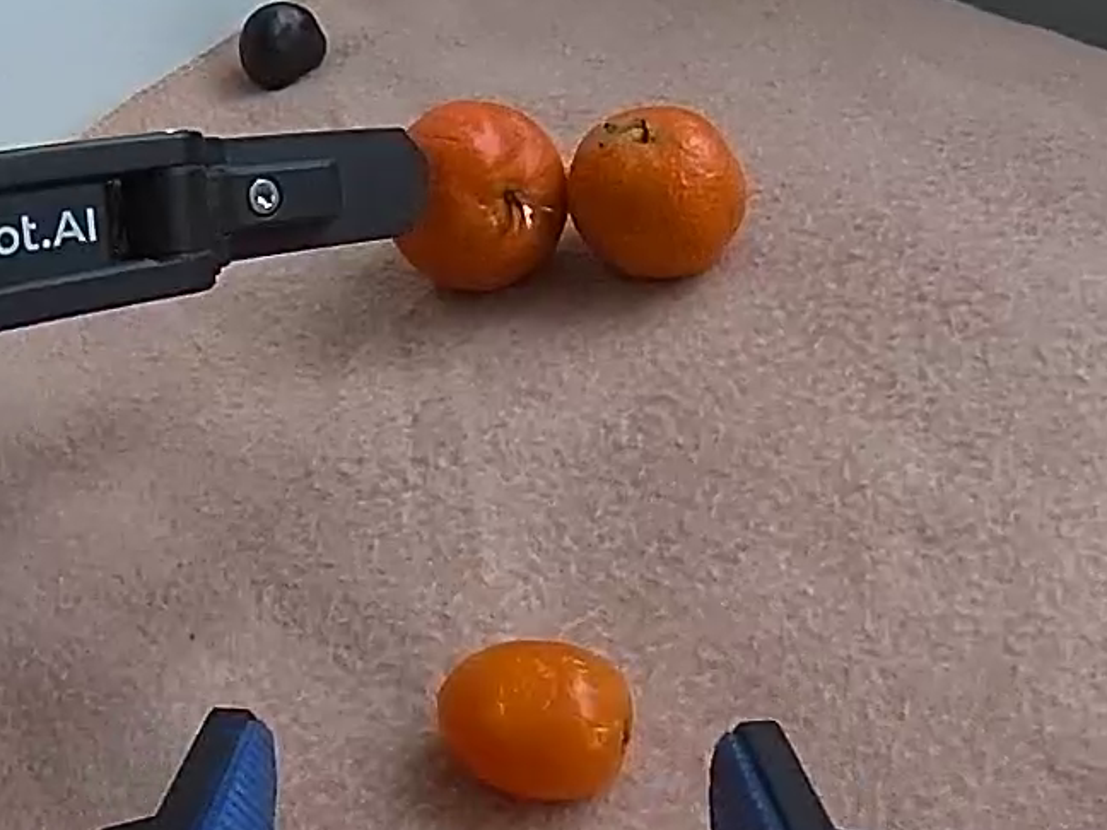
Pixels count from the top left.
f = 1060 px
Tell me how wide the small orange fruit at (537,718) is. 28 mm
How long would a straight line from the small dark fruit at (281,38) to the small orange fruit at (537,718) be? 238 mm
